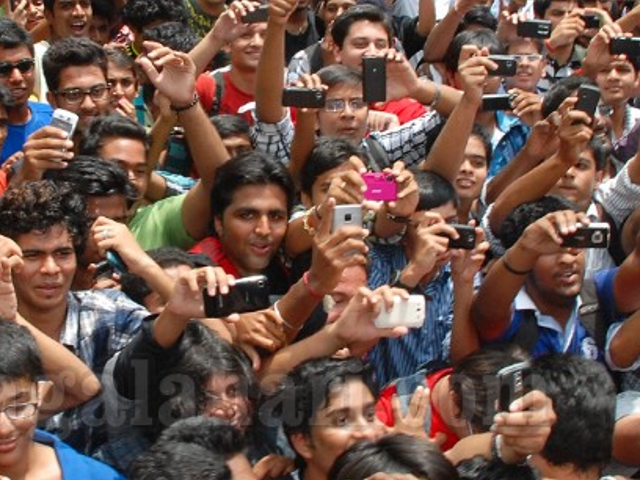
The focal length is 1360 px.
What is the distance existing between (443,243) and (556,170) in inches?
37.3

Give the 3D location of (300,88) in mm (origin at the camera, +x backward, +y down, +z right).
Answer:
(-4725, -527, -69)

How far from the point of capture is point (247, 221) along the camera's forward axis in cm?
433

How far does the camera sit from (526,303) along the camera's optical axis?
4.26 metres

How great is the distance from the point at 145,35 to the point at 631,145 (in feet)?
7.20

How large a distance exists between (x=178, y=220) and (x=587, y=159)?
1487mm

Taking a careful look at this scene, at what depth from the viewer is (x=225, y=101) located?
5689mm

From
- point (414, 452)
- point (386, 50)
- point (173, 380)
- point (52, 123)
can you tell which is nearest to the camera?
point (414, 452)

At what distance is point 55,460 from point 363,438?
29.8 inches

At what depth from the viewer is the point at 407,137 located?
5.41m

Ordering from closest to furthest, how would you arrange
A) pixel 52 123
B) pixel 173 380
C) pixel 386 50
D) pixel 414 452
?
1. pixel 414 452
2. pixel 173 380
3. pixel 52 123
4. pixel 386 50

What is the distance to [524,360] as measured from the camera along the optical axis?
145 inches

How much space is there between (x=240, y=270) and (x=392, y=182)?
0.58m

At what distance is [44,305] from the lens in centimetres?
389

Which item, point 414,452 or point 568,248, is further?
point 568,248

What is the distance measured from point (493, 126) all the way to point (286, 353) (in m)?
2.18

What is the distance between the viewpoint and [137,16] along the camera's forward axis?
20.7 feet

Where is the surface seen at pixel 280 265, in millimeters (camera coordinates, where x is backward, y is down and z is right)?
(-4536, 85, -134)

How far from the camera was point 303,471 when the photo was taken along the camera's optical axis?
356cm

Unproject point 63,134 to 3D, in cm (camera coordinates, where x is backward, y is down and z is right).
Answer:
(-432, -34, -82)

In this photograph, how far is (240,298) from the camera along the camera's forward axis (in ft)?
12.3

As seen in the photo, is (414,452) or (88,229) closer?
(414,452)

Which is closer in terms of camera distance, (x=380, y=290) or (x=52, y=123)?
(x=380, y=290)
